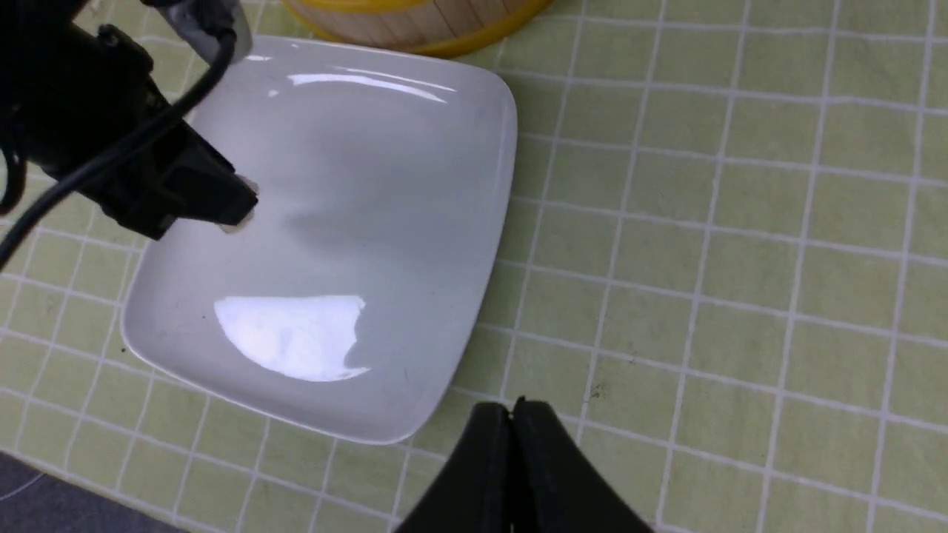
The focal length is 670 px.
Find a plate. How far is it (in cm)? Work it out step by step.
Position in the image: (355, 223)
Edges: (264, 414), (390, 52)
Apparent span = √((390 − 264)² + (414 − 52)²) = 383 px
Real span ≈ 23.8 cm
Distance from the camera = focal length × real span / apparent span = 670 × 23.8 / 383 = 41.6 cm
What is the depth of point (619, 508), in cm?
8.1
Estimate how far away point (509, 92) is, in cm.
38.7
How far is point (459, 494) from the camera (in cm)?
8.4
